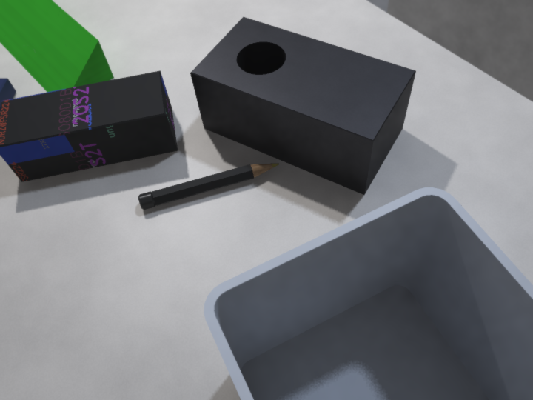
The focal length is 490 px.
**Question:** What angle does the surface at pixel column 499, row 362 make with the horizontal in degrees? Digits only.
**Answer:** 90

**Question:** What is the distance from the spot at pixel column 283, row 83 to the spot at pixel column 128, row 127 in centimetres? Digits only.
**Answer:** 10

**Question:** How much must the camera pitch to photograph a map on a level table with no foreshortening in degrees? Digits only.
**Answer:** 35

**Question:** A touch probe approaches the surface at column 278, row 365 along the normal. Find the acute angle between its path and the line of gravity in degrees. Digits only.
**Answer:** 0

